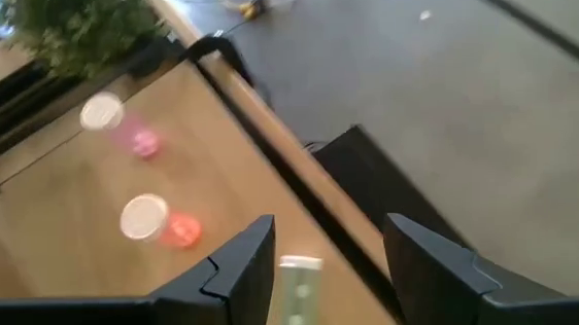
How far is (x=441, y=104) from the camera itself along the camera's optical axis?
1.321 metres

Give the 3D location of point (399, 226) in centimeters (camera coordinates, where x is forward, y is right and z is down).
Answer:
(9.2, 3.1, 1.8)

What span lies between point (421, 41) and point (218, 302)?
161.6cm

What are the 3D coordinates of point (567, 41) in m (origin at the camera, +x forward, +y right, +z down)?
(1.340, 1.156, -0.505)

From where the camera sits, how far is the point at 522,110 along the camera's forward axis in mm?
1257

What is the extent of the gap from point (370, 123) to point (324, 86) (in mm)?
267

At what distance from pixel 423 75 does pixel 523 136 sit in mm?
449

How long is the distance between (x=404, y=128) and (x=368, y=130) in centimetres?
14.1

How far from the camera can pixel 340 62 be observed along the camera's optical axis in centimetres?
148.0

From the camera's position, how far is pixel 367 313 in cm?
21.7

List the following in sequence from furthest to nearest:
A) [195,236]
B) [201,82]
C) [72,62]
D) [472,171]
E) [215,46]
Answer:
1. [472,171]
2. [72,62]
3. [215,46]
4. [201,82]
5. [195,236]

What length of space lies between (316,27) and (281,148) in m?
1.454

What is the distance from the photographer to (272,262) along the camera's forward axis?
3.69 inches

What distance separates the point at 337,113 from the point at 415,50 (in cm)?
45.4

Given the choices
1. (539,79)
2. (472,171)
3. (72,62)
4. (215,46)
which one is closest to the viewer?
(215,46)

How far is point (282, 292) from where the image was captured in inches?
9.06

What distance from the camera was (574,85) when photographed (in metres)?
1.262

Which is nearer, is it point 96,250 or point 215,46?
point 96,250

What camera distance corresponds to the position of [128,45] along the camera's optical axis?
1.306ft

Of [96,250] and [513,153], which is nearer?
[96,250]

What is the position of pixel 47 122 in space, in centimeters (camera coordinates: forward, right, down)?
(31.7, -22.3, -3.7)

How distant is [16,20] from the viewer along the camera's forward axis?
1.149ft

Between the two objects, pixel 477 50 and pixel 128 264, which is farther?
pixel 477 50
